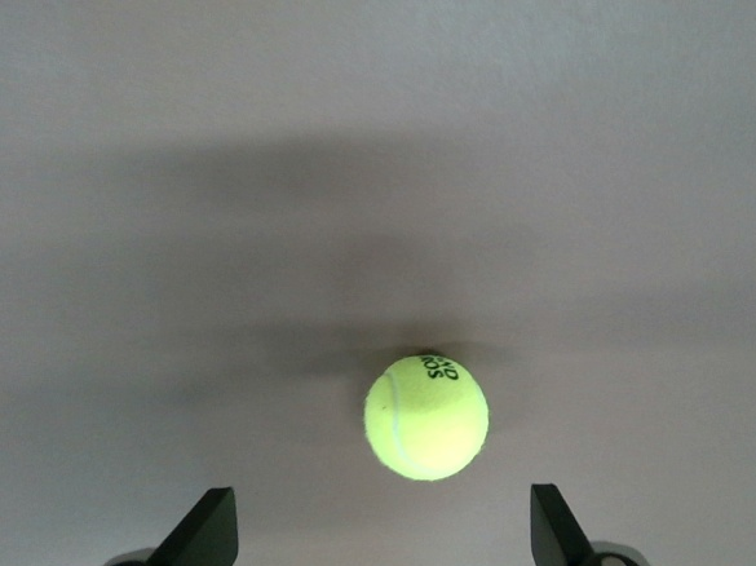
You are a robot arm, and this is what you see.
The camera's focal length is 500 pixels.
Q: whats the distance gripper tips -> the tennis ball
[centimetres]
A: 9.8
